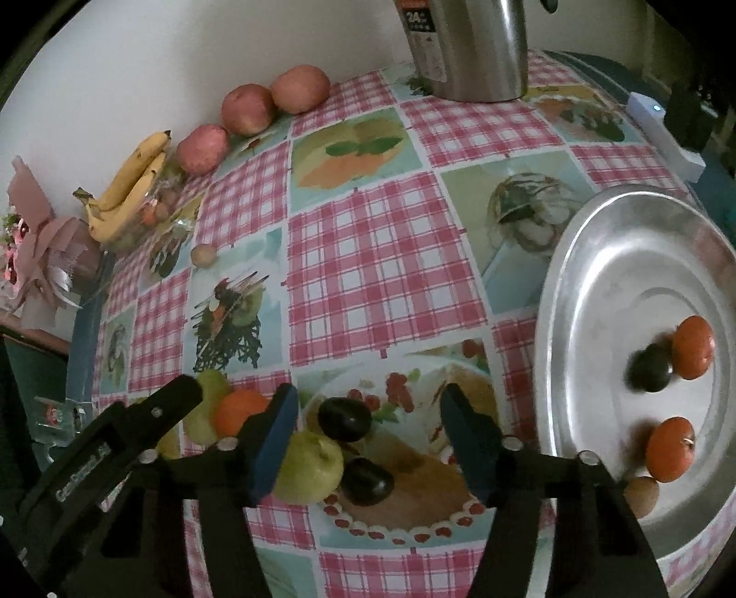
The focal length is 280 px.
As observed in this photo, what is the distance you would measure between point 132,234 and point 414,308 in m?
0.463

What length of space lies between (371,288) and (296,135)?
22.3 centimetres

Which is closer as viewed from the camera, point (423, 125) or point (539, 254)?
point (539, 254)

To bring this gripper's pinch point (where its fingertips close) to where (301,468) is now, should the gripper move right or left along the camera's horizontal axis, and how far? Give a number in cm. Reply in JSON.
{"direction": "left", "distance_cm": 3.2}

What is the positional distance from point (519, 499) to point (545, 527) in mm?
107

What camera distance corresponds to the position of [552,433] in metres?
0.093

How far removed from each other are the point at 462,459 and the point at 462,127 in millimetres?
248

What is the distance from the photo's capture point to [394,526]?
127mm

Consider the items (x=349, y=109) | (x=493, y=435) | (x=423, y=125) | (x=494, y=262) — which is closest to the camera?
(x=493, y=435)

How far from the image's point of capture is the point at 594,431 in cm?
10.7

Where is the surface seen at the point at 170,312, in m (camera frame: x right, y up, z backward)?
(-0.206, 0.004, -0.244)

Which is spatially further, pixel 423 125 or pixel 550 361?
pixel 423 125

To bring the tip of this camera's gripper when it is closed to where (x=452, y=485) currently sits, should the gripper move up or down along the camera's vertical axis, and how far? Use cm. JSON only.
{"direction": "down", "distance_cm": 5.4}

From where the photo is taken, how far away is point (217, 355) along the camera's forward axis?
8.02 inches

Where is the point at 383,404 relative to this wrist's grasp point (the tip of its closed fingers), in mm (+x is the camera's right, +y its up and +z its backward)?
(8, -13, -24)

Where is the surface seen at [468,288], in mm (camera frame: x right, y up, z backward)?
(59, 16, -157)

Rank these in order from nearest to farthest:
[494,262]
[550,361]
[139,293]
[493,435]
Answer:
1. [493,435]
2. [550,361]
3. [494,262]
4. [139,293]

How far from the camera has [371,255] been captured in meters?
0.184

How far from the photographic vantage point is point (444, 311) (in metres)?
0.158

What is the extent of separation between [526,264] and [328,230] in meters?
0.140

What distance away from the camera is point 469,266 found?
6.33 inches

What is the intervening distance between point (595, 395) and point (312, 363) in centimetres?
17.2

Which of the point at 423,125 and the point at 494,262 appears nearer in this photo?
the point at 494,262

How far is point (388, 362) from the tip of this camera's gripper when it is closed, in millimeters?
34

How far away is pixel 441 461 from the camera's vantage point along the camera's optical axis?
0.437 feet

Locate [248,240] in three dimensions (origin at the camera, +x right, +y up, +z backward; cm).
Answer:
(-10.6, 6.8, -23.1)

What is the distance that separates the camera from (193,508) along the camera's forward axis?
167mm
